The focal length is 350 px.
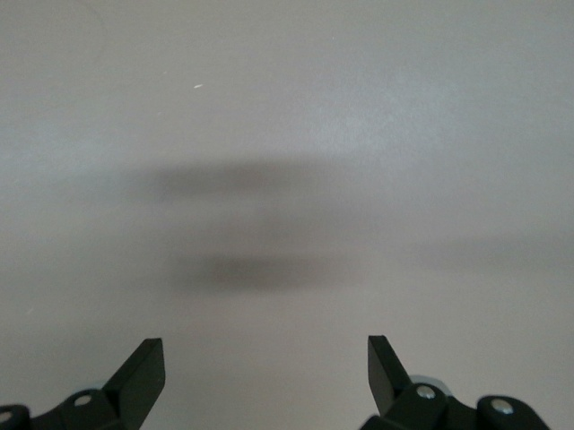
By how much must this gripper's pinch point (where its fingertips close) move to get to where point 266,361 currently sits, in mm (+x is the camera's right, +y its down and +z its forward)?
(-12, 86, 184)

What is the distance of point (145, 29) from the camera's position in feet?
0.98

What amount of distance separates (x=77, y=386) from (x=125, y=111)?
0.962ft

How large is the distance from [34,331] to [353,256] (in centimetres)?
33.8

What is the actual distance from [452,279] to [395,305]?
2.25 inches

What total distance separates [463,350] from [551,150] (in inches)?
7.79

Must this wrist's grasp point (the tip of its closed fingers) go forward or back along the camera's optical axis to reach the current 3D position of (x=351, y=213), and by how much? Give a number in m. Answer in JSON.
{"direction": "forward", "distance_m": 0.152}

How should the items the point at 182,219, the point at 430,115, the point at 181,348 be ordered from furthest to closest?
1. the point at 181,348
2. the point at 182,219
3. the point at 430,115

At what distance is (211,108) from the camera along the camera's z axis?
1.007 feet

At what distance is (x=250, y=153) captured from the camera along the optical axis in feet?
1.02

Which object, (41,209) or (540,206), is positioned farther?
(41,209)

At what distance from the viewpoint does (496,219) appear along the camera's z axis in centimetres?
30.8

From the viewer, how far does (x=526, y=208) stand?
0.30m

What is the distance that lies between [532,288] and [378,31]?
26.9cm

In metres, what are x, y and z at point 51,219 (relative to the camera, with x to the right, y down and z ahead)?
(-0.232, 0.003, 0.336)

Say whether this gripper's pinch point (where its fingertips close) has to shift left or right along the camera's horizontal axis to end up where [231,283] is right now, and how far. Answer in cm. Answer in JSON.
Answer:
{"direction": "left", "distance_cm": 4.5}

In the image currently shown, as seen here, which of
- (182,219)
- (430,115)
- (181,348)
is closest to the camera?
(430,115)

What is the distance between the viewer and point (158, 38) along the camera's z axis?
0.987 feet

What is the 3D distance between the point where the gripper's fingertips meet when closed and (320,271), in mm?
168

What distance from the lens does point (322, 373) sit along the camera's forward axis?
346 mm

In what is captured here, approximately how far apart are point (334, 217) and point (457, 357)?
0.604 feet

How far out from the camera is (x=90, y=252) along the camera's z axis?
0.34 meters

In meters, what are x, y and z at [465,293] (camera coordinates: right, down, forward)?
(0.164, 0.072, 0.322)

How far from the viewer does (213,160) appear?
31.5 centimetres

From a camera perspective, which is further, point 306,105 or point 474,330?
point 474,330

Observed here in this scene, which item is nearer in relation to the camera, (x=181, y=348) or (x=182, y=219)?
(x=182, y=219)

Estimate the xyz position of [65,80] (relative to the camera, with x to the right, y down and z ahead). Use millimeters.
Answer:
(-203, -124, 311)
